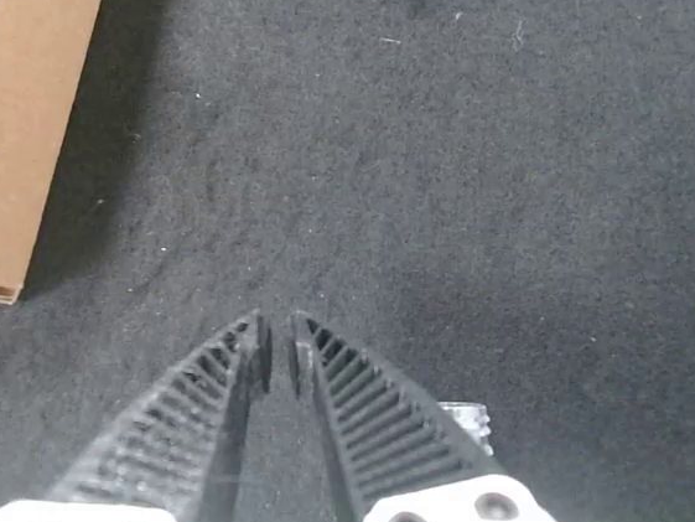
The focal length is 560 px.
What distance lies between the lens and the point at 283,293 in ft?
0.589

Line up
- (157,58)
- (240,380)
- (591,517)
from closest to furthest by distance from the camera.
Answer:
(240,380) < (591,517) < (157,58)

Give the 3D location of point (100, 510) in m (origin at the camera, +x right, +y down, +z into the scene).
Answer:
(-0.033, 0.034, 0.075)

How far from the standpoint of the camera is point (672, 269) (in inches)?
6.93

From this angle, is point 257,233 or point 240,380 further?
point 257,233

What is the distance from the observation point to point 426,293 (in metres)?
0.177

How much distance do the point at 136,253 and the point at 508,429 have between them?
129 millimetres

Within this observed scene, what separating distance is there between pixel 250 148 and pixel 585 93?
0.367ft

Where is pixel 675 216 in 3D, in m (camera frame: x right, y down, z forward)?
(0.101, -0.014, 0.179)

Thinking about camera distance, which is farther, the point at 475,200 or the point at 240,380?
the point at 475,200

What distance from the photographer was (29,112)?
0.551 ft

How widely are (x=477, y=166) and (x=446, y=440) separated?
114 mm

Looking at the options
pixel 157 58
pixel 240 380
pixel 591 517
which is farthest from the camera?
pixel 157 58

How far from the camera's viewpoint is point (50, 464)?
173 millimetres

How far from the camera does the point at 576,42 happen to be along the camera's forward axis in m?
0.191

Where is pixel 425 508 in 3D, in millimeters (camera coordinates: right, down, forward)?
(11, 34, 77)

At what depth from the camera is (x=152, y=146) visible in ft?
0.626

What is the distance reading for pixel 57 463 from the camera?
0.173 meters

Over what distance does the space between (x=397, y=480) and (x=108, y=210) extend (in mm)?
144

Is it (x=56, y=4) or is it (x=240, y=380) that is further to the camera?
(x=56, y=4)

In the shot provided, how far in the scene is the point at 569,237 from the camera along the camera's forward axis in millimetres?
179

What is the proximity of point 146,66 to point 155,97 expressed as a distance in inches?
0.50

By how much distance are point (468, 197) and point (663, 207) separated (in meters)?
0.059
